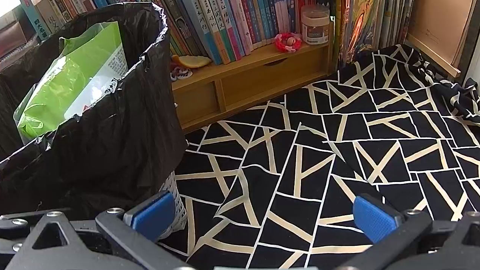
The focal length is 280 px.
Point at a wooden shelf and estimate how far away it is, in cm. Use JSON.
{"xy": [254, 82], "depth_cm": 51.4}
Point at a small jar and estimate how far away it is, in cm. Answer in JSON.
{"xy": [315, 24], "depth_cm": 48.7}
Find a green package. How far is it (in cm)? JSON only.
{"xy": [77, 73], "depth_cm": 22.7}
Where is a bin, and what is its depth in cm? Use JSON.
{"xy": [93, 142], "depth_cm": 15.8}
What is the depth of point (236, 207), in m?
0.369
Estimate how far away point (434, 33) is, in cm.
50.5
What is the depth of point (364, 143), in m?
0.438
